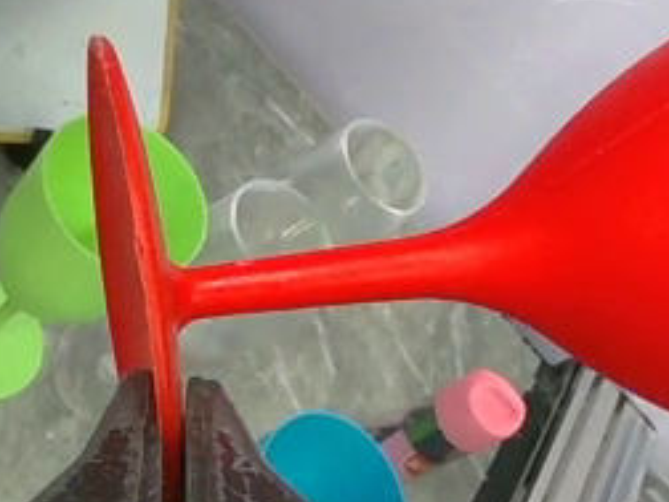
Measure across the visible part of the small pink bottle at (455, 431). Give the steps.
True span ≈ 3.8 cm
Endpoints: (436, 395), (467, 453)
Span in pixels = √((467 - 436)² + (453 - 395)²) = 66 px
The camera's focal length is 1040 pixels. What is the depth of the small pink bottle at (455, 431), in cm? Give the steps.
Depth = focal length × true span / span in pixels = 1040 × 3.8 / 66 = 59.9 cm
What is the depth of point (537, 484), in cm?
77.9
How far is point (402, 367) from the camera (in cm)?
75.6
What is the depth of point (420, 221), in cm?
87.0
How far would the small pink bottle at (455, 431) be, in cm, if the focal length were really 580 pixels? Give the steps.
Depth = focal length × true span / span in pixels = 580 × 3.8 / 66 = 33.4 cm
